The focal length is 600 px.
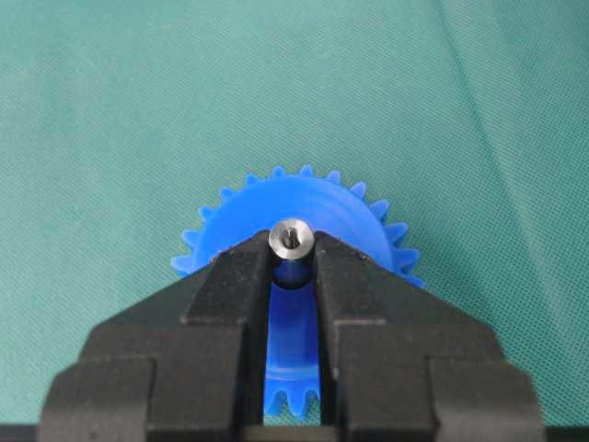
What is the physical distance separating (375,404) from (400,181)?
156 mm

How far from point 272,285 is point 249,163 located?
7.8 centimetres

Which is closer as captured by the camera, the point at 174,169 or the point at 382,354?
the point at 382,354

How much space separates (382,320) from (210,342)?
2.8 cm

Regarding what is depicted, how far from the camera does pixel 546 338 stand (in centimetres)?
20.4

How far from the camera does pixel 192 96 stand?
0.804ft

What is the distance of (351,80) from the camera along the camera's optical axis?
24.5 cm

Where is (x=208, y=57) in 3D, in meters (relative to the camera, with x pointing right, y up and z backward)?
(-0.035, 0.072, -0.251)

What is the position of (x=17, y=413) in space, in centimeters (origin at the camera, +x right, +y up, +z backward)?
(-9.2, -6.2, -20.1)

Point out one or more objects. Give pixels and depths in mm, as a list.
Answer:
- shaft (292, 237): 143 mm

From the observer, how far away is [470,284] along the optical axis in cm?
21.2

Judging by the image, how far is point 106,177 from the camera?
233mm

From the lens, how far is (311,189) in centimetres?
18.1

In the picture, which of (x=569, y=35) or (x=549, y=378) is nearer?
(x=549, y=378)

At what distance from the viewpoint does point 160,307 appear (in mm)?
101

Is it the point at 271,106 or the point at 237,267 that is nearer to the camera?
the point at 237,267

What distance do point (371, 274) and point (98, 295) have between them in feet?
0.428

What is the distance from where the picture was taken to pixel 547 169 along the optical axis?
22.7cm
